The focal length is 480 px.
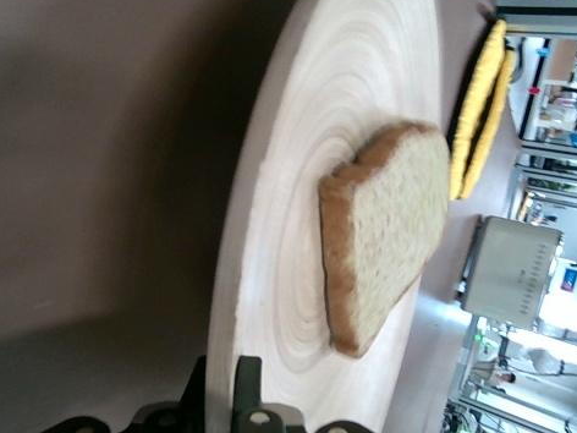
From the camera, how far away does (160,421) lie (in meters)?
0.114

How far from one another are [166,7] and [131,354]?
12.4cm

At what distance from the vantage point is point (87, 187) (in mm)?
141

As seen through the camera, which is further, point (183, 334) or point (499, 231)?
point (499, 231)

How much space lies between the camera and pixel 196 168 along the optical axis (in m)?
0.185

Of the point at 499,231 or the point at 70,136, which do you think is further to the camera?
the point at 499,231

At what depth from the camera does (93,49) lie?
13.2 cm

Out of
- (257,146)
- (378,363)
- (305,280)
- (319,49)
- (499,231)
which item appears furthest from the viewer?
(499,231)

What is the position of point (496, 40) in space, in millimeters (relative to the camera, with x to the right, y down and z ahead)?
(259, -219, 610)

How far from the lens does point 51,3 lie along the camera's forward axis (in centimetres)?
11.8

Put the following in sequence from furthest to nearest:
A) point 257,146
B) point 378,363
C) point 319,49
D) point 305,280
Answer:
point 378,363
point 305,280
point 319,49
point 257,146

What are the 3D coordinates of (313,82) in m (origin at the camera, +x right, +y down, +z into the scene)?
(0.010, -0.055, 0.195)

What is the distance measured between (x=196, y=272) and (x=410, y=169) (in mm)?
138

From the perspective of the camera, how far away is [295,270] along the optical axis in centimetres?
21.8

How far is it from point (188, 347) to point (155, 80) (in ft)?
0.384

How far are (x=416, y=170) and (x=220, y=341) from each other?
194 mm

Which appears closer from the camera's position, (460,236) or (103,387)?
(103,387)

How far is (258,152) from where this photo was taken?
0.123 m

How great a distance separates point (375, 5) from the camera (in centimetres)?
21.9

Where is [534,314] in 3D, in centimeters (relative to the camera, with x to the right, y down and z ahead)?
(55.7, 22.4, 110.6)

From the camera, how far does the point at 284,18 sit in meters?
0.217

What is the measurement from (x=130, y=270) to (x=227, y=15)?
0.103m

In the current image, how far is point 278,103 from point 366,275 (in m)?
0.148
